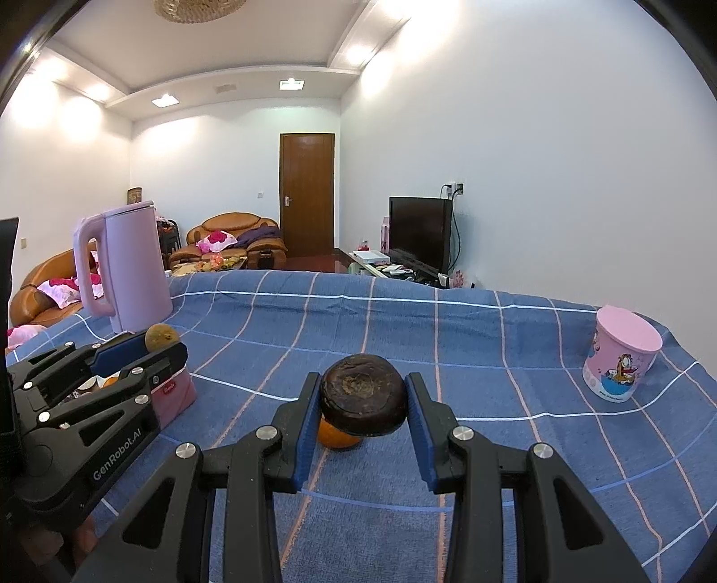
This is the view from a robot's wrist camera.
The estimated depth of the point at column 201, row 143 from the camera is 315.3 cm.
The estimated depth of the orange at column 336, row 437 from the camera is 18.7 cm.
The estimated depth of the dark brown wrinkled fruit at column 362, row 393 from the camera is 10.6 cm.
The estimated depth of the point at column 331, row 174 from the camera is 404.1 cm.
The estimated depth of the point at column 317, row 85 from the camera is 303.5 cm.
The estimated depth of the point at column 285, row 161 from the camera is 373.1 cm.
